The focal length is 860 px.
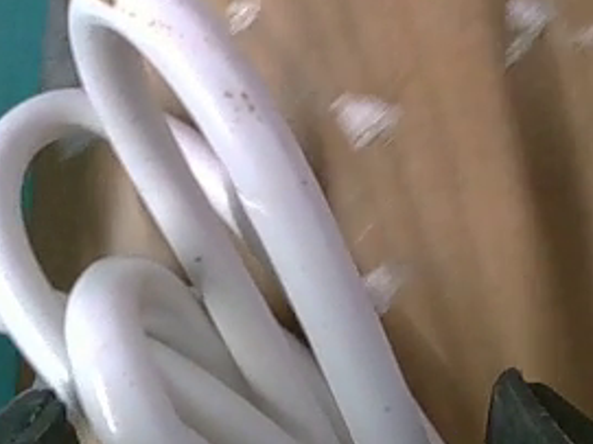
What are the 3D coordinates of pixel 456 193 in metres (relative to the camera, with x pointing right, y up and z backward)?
(0.021, 0.004, -0.116)

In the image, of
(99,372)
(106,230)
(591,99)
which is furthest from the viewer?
(106,230)

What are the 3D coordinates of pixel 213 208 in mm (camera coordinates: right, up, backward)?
(-11, 2, -117)

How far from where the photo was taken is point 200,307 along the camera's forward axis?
0.113 meters

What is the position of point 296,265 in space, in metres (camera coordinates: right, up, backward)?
(0.000, -0.004, -0.088)

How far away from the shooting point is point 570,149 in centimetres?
11.1

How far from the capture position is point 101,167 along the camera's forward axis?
132 mm

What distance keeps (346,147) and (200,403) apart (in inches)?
1.61

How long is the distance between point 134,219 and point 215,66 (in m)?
0.049

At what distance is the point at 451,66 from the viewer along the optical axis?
11.6 cm

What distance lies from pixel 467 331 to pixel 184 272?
0.125 feet

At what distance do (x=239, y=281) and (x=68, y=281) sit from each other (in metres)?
0.035

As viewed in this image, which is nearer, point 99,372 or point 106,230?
point 99,372

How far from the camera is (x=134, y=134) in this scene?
110 mm

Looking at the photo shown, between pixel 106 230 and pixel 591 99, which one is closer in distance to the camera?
pixel 591 99

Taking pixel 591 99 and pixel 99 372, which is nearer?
pixel 99 372

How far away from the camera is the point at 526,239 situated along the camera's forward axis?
0.113 m

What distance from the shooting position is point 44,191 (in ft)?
0.446

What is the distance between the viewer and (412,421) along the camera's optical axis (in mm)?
91

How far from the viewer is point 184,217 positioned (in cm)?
11.3

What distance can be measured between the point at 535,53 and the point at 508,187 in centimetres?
1.8

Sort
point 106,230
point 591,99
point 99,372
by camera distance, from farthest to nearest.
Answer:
point 106,230 → point 591,99 → point 99,372
